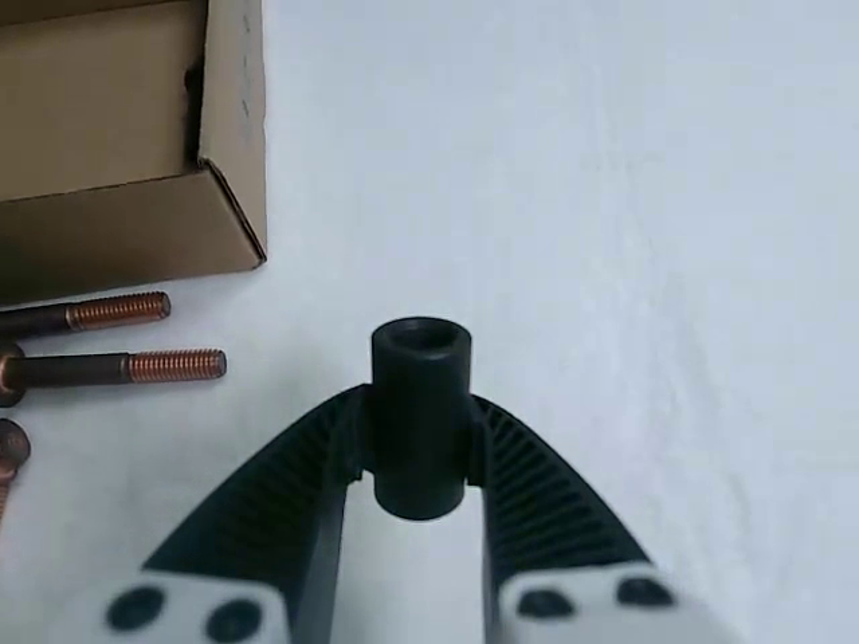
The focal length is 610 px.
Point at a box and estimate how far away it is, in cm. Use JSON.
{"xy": [121, 133], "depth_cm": 23.1}
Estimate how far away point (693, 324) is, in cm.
18.7
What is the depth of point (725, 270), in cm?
19.4
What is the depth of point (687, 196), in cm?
20.6
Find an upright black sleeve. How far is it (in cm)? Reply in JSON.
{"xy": [418, 354], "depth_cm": 11.0}
